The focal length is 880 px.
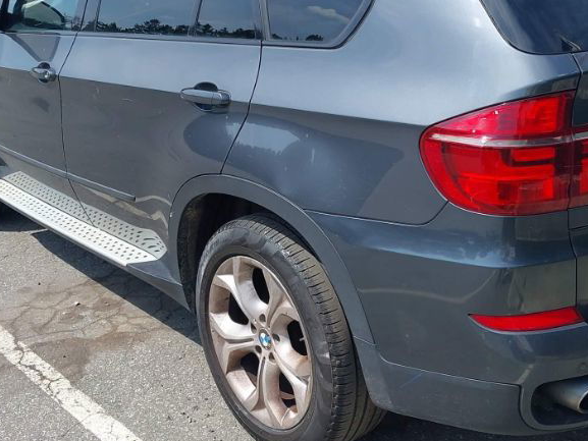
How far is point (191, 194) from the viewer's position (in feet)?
10.1

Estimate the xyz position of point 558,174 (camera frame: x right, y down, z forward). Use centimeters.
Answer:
(65, -11, 213)

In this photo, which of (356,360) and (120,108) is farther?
(120,108)

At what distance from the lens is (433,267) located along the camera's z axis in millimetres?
2270

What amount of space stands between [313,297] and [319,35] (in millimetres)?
792

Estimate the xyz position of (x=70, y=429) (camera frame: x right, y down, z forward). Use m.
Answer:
(-0.81, 0.76, 3.31)

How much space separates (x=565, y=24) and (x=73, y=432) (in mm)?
2236

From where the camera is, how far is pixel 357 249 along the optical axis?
7.94 feet

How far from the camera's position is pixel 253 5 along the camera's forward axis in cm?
291

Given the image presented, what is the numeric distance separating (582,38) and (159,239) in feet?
5.97

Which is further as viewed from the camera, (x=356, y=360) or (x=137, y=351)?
(x=137, y=351)

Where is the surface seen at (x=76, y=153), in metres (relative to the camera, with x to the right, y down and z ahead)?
(-0.92, -0.29, 3.81)

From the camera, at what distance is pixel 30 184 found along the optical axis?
14.6 ft

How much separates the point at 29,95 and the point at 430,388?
256cm

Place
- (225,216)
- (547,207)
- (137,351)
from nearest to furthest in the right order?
(547,207)
(225,216)
(137,351)

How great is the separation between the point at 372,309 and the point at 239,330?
74 centimetres

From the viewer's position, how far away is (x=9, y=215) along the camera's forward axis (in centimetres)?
570

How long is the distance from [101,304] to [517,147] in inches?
108

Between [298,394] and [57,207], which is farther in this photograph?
[57,207]

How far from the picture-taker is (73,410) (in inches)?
135

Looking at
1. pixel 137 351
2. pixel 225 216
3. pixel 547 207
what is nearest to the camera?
pixel 547 207

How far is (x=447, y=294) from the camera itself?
2.27 metres

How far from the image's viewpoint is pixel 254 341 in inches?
118
